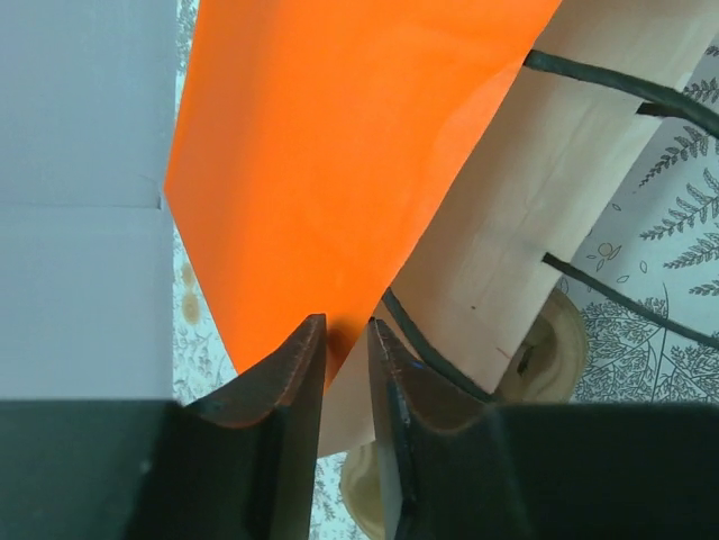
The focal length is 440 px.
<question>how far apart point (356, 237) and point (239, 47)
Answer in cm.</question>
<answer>Just about 15.2cm.</answer>
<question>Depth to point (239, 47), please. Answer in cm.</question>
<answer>The camera is 23.3cm from point (239, 47).</answer>
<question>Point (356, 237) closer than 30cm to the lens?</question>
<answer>yes</answer>
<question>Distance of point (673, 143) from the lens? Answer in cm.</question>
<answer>Depth: 23.1cm.</answer>
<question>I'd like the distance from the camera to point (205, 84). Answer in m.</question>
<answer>0.270m from the camera.</answer>
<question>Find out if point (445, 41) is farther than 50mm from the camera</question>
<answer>yes</answer>
